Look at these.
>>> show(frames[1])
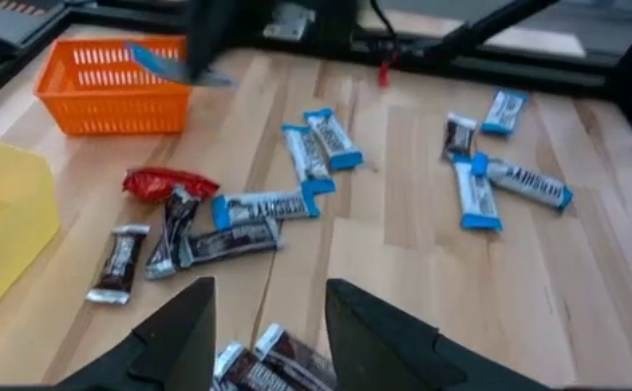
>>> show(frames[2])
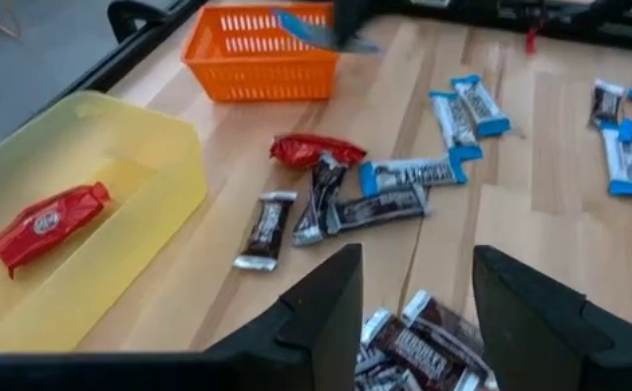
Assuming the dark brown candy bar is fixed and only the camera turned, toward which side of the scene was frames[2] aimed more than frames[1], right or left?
Left.

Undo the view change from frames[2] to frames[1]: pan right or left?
Left.

